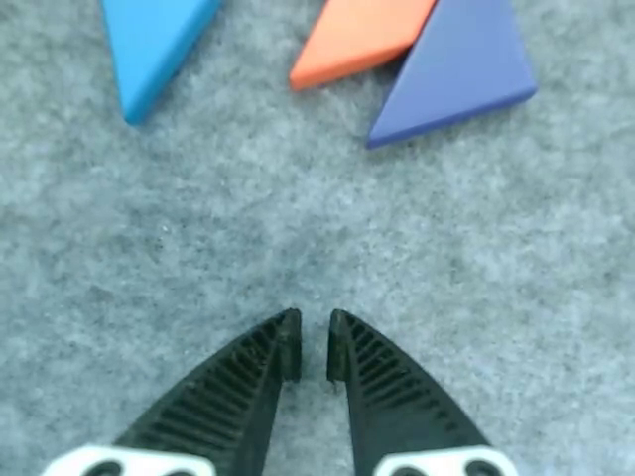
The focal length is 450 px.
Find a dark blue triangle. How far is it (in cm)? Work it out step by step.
Location: (457, 69)
Endpoints: (425, 26), (454, 122)
Size in pixels = sqrt((454 - 425)^2 + (122 - 26)^2) = 100 px
Real size: about 2.6 cm
Distance = focal length * real size / size in pixels = 450 * 2.6 / 100 = 11.7 cm
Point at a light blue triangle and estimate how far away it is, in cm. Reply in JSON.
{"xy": [150, 41], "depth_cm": 11.7}
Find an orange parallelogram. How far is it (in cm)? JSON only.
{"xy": [363, 34], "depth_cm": 11.5}
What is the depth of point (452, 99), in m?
0.114
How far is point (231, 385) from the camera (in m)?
0.094
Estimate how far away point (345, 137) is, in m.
0.123
